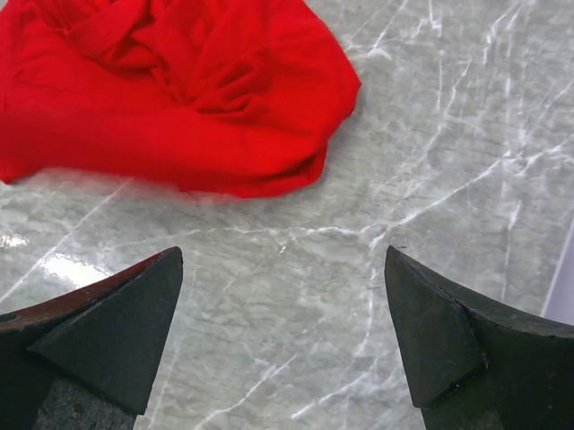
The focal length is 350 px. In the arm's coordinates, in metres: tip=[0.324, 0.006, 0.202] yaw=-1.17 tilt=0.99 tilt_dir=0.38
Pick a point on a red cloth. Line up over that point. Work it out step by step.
Red cloth: pixel (213, 96)
Going straight down, the gripper lands at: (283, 255)
Gap right in the picture ≈ -0.061 m
Gap up in the picture ≈ 0.136 m
Picture right, in the arm's axes = (cos(yaw), sin(yaw)) = (cos(-1.17), sin(-1.17)) = (0.390, -0.921)
Picture up, in the arm's axes = (-sin(yaw), cos(yaw)) = (0.921, 0.390)
Move = gap right * picture right + gap up * picture up = -0.061 * (0.390, -0.921) + 0.136 * (0.921, 0.390) = (0.101, 0.109) m
Target = tip + move = (0.324, 0.006) + (0.101, 0.109) = (0.425, 0.115) m
Distance to move = sqrt(0.101^2 + 0.109^2) = 0.149 m
Lined up before the move (within 0.02 m)? 0.149 >= 0.02, so no
